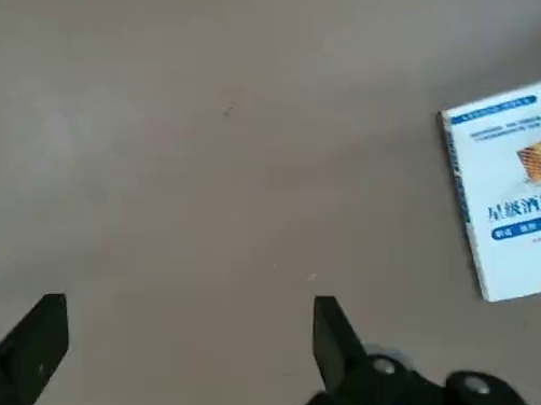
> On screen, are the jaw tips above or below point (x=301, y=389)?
The jaw tips appear above point (x=301, y=389) in the camera image.
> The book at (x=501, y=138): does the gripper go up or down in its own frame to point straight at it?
You'd move up.
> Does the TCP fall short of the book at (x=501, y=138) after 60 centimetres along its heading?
no
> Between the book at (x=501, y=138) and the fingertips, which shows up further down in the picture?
In the picture, the fingertips appear further down.
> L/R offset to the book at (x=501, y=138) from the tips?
Best guess: 31.7 centimetres right.
